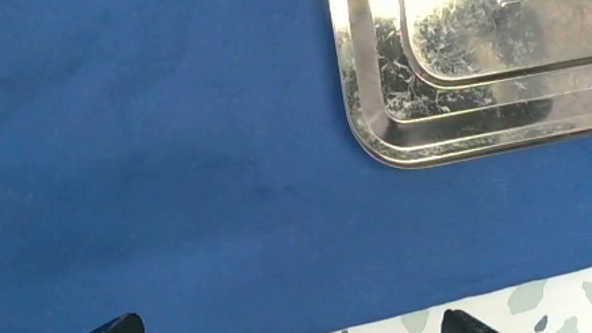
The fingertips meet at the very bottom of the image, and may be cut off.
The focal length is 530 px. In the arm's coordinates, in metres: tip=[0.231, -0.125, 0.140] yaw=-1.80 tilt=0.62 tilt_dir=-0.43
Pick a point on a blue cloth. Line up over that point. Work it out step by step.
Blue cloth: at (116, 137)
Where the gripper would land: (268, 220)
Gap right in the image ≈ -0.069 m
Gap up in the image ≈ 0.042 m
Image right, in the arm's axes = (cos(yaw), sin(yaw)) = (cos(-1.80), sin(-1.80)) = (-0.227, -0.974)
Image up, in the arm's axes = (-sin(yaw), cos(yaw)) = (0.974, -0.227)
Move = gap right × image right + gap up × image up = -0.069 × (-0.227, -0.974) + 0.042 × (0.974, -0.227) = (0.057, 0.058) m
Goal = tip + move = (0.231, -0.125) + (0.057, 0.058) = (0.288, -0.067) m
Length of the move = √(0.057² + 0.058²) = 0.081 m
Lined up before the move (within 0.02 m)? 0.081 ≥ 0.02, so no
